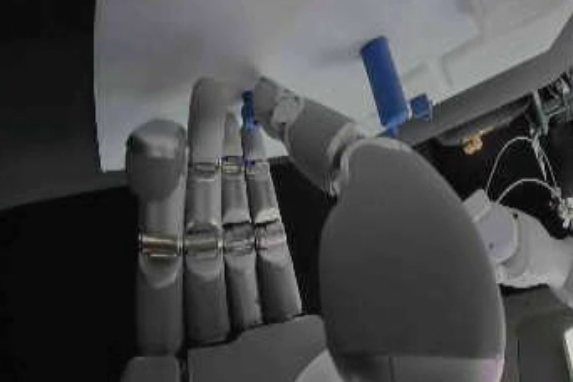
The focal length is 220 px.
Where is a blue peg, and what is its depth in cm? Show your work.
Position in the image: (382, 81)
Endpoints: (371, 41), (398, 126)
Span in the image = √((398 - 371)² + (126 - 41)²) = 89 px
Real span ≈ 4.1 cm
Distance from the camera = focal length · real span / span in the image = 220 · 4.1 / 89 = 10.1 cm
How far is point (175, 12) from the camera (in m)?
0.065
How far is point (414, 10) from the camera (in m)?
0.108
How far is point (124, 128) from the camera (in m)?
0.115
